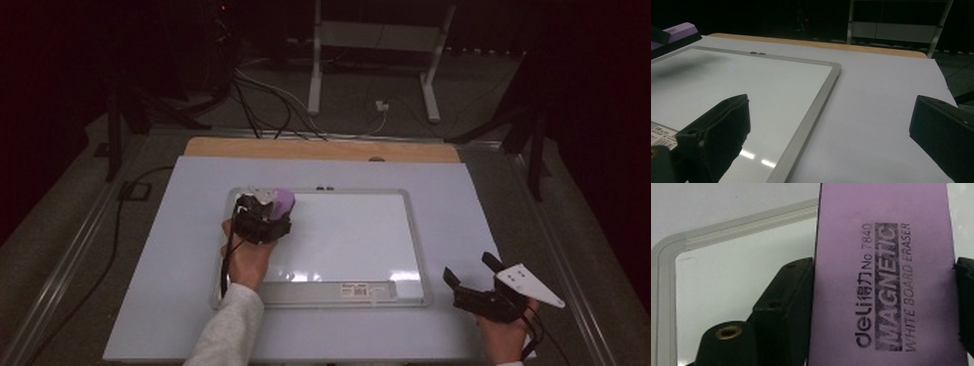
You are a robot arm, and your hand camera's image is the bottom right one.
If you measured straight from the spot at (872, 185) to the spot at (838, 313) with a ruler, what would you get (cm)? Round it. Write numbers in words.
Five centimetres.
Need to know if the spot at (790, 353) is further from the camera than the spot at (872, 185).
No.
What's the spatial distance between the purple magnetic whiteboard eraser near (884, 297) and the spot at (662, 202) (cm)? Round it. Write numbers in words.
Twenty-four centimetres.
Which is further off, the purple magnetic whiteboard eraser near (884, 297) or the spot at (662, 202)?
The spot at (662, 202).
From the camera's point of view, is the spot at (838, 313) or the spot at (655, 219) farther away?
The spot at (655, 219).
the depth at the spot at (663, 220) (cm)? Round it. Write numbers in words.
Twenty-five centimetres.
